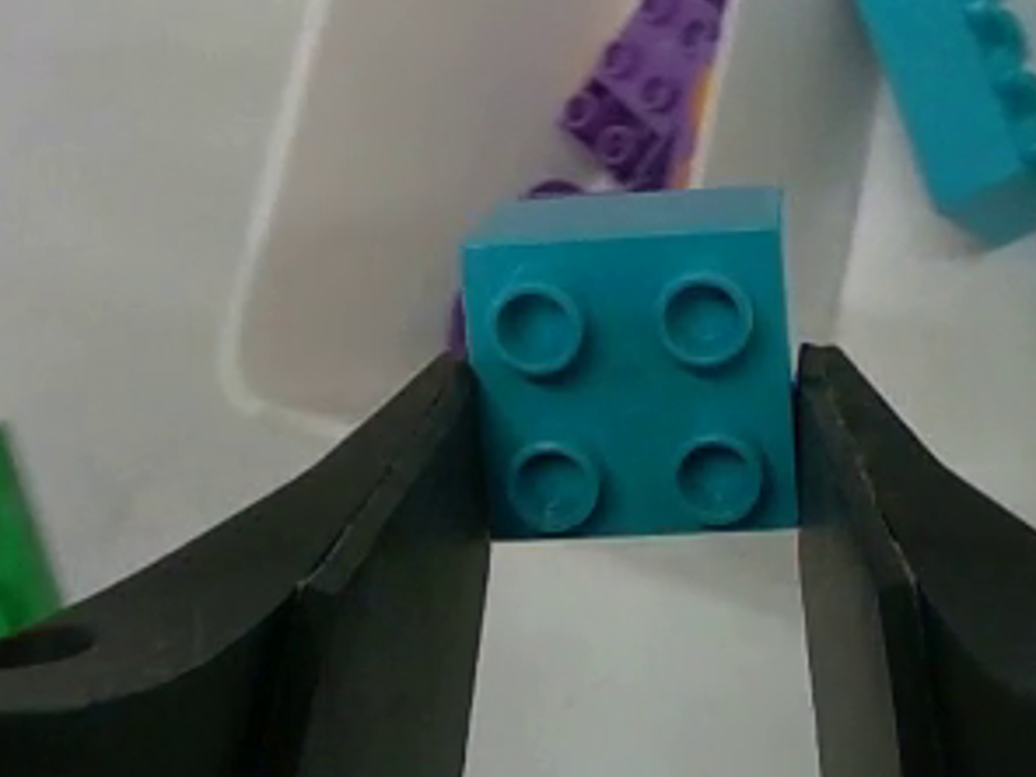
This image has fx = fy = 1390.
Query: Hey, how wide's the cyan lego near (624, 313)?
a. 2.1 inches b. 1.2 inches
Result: b.
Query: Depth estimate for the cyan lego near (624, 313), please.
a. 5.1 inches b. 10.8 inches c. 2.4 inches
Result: a.
